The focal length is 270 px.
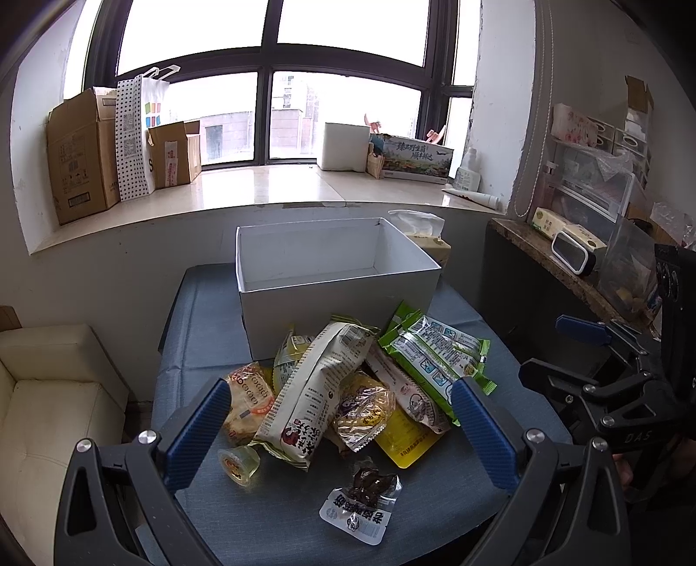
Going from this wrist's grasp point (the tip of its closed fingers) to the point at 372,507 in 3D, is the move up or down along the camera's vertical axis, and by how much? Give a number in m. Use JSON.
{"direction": "down", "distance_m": 0.175}

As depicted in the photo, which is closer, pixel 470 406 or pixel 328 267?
pixel 470 406

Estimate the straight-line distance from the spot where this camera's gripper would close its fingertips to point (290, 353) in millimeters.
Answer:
179

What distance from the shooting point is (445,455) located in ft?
0.887

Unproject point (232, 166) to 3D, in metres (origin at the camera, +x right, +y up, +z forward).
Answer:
(-0.437, 0.534, 0.891)

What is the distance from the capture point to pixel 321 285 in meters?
0.322

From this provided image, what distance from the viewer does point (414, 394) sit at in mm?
296

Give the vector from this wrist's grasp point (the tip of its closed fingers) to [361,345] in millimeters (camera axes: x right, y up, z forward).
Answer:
(21, -15, 168)

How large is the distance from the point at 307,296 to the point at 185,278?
35.4cm

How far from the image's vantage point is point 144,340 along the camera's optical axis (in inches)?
24.27

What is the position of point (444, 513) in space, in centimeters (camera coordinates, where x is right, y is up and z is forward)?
(11.1, -23.3, 21.0)

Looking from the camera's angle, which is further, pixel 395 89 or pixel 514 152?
pixel 395 89

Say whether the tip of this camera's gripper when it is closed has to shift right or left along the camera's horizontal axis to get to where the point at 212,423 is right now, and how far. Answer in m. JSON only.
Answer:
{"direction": "left", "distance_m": 0.051}

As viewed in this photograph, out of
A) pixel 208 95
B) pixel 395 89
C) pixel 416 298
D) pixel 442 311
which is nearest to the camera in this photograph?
pixel 416 298

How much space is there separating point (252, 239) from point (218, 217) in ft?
0.420

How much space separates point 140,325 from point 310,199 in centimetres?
57.2

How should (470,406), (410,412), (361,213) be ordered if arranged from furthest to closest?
1. (361,213)
2. (410,412)
3. (470,406)

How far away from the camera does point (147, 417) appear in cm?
75.5

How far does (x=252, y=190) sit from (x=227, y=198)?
0.273 ft

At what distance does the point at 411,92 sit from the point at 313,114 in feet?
1.537

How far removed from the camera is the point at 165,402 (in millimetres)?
282

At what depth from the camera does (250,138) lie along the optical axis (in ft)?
2.868

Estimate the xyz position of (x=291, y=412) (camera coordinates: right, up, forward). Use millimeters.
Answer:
(-49, -105, 236)

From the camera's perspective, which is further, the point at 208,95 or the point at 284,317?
the point at 208,95

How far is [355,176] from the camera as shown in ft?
2.687

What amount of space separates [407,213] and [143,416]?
1.128 m

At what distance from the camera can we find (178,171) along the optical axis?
0.649 m
